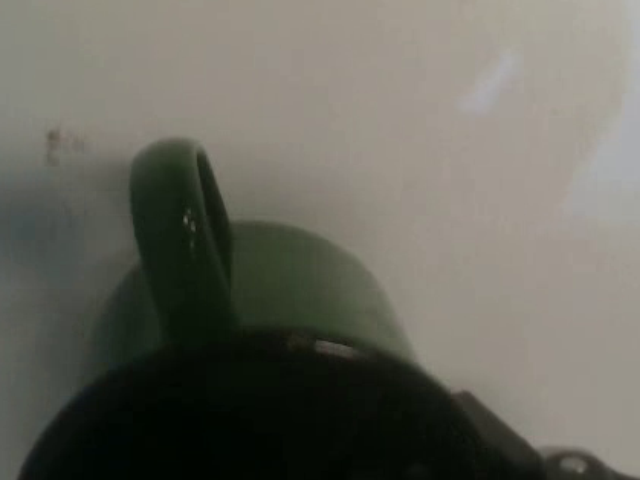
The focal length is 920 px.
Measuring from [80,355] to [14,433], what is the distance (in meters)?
0.03

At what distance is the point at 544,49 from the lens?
0.23 m

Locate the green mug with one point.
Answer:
(295, 289)

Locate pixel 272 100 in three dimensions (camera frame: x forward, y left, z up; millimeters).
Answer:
(230, 12, 35)

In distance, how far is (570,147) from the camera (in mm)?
235

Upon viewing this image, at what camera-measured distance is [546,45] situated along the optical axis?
0.754ft

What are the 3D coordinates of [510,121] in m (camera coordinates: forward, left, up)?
(0.233, -0.047, 0.029)

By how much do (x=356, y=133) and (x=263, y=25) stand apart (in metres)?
0.04

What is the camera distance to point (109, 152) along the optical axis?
0.23 metres

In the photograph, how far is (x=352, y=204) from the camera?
0.24 meters

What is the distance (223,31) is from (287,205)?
0.149ft

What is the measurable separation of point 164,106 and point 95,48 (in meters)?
0.02

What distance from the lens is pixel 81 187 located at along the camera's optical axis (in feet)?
0.77

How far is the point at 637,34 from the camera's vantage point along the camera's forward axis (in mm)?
230

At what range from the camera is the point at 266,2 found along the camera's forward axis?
0.742 feet
